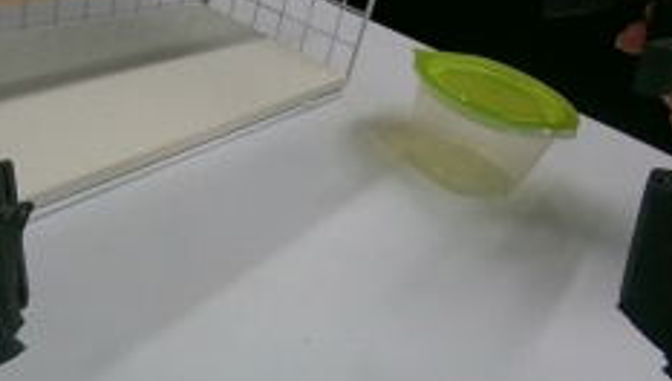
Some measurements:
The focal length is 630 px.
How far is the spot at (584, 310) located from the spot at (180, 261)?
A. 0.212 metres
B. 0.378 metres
A
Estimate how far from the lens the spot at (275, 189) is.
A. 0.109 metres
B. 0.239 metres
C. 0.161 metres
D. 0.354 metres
D
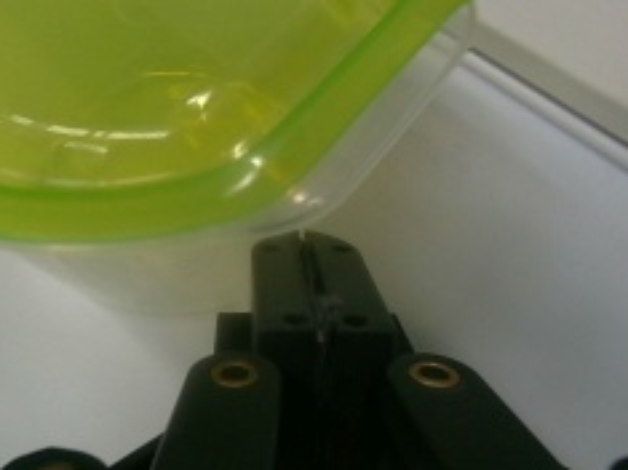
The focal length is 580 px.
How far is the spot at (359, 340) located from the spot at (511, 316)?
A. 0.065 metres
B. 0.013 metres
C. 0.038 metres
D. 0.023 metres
A
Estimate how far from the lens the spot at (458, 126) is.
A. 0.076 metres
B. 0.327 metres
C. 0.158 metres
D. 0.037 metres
C
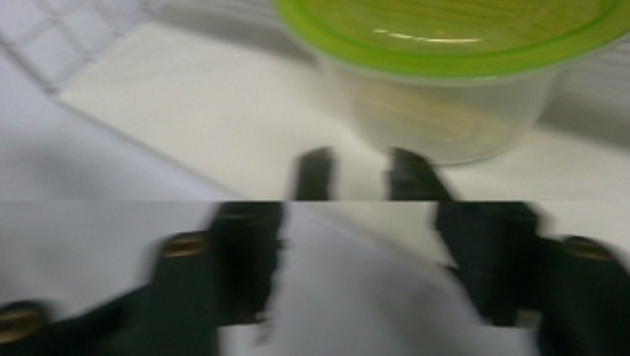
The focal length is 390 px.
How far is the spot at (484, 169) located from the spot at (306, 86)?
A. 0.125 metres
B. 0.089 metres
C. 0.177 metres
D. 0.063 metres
B
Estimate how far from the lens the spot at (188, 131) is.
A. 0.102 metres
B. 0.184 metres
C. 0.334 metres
B
